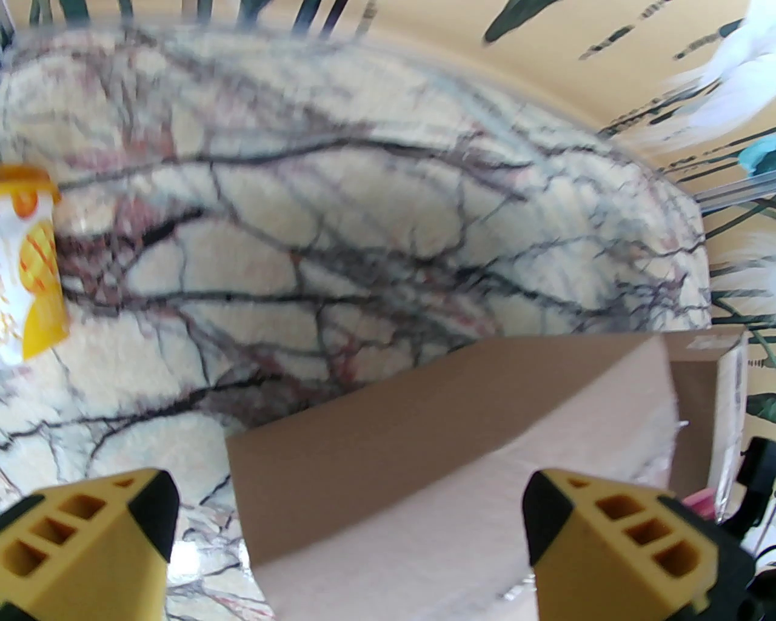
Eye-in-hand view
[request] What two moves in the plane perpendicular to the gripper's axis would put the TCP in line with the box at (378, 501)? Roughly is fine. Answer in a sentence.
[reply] It's 16 mm to the right and 41 mm down in the gripper's frame.
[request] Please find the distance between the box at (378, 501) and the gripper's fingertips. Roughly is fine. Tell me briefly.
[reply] My estimate: 49 mm.
